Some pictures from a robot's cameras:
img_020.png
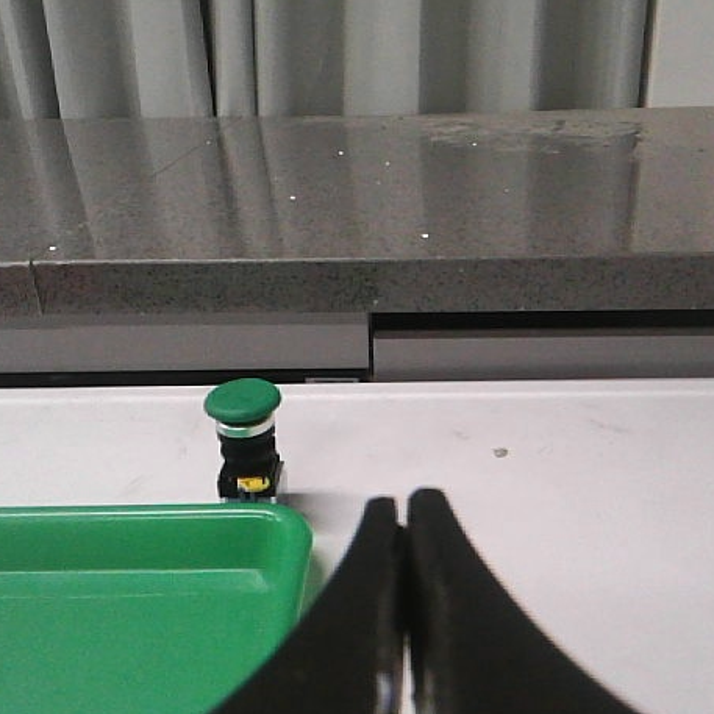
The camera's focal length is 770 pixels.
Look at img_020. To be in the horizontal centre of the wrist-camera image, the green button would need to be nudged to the right.
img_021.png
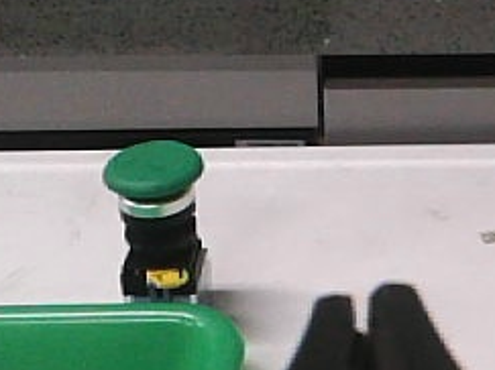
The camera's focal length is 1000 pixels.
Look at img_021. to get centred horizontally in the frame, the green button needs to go right.
